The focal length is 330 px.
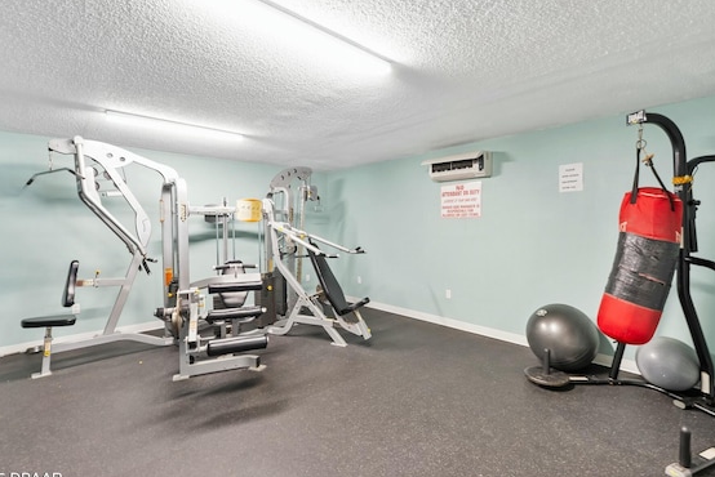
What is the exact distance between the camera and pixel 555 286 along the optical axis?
313 cm

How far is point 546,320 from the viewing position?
8.71 feet

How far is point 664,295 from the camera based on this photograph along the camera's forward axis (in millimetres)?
1971

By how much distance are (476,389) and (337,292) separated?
67.1 inches

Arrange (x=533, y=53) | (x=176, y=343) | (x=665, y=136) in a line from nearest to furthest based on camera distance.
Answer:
1. (x=533, y=53)
2. (x=665, y=136)
3. (x=176, y=343)

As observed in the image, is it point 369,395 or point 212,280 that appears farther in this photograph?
point 212,280

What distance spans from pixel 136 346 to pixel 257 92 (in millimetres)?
2948

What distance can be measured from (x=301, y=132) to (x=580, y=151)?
262 cm

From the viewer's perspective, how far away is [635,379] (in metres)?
2.54

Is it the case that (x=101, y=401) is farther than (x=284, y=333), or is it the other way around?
(x=284, y=333)

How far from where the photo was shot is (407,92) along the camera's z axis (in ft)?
7.60

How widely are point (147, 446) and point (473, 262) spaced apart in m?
3.22

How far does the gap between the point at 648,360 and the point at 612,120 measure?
1.92m

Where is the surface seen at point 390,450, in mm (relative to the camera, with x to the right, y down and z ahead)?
(180, 1132, 1819)

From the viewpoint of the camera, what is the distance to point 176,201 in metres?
3.18

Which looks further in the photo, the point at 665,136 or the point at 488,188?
the point at 488,188

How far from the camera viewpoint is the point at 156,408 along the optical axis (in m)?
2.35

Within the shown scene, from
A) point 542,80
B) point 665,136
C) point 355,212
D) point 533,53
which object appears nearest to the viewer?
point 533,53

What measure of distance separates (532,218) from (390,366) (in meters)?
1.99

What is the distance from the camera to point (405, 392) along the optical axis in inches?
96.6

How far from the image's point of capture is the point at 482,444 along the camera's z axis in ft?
6.05

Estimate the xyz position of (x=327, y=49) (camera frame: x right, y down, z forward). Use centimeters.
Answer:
(-16, -101, 175)

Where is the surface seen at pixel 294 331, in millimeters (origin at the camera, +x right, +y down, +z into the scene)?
(-729, 1093, 4003)
